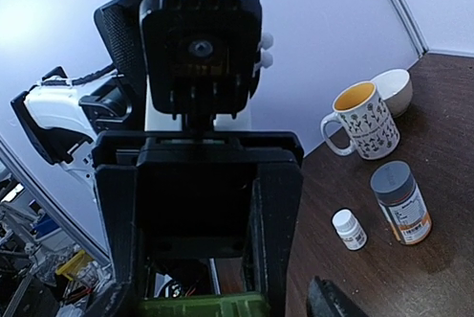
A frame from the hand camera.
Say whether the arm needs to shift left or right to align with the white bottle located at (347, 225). right
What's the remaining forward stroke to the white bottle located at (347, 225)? ~24.8 centimeters
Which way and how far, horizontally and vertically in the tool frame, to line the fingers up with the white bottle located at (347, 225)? 17.2 centimeters right, 19.5 centimeters down
